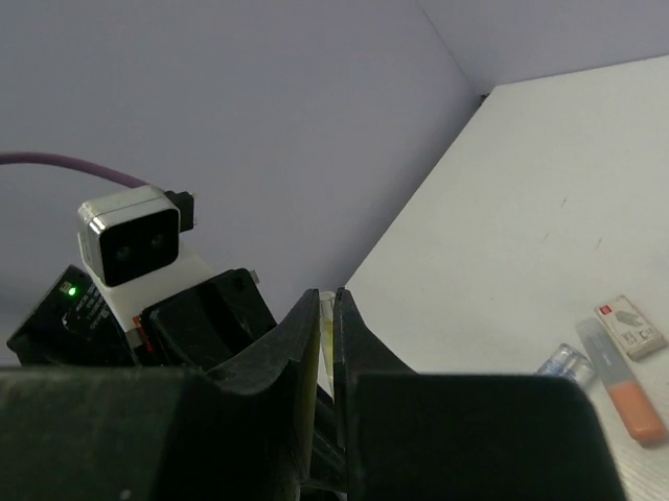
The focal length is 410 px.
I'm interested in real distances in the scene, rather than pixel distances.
As the crow flies, the point at <454, 112> to the point at <20, 289> is 81 cm.
The estimated depth of the point at <181, 342> from the camera is 20 cm.
The point at <50, 124> sits 54 cm from the camera.
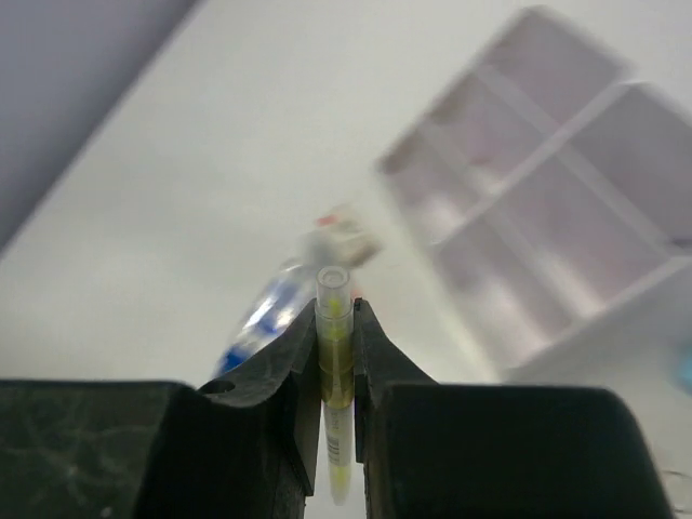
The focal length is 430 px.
As the crow flies, the point at <266, 174> to the point at <460, 165> is 23 cm.
The estimated depth of the point at <266, 174> from the camera is 48 cm.
The point at <647, 261> sits 24 cm from the camera.
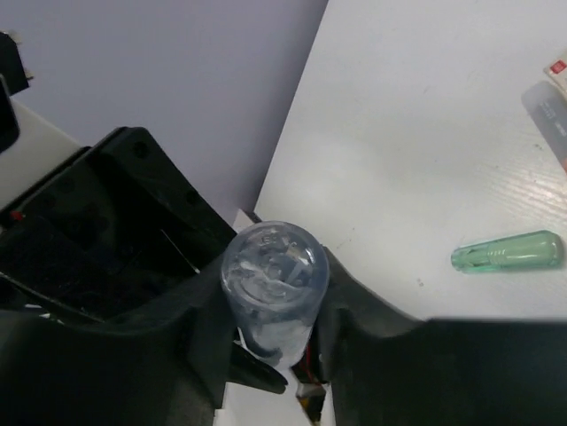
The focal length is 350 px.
As the crow flies, the point at <421, 138> to the point at <513, 29> is 13 cm.
The estimated depth of the point at <436, 97> from the camera is 37 cm.
The point at <548, 233> sits 26 cm from the camera.
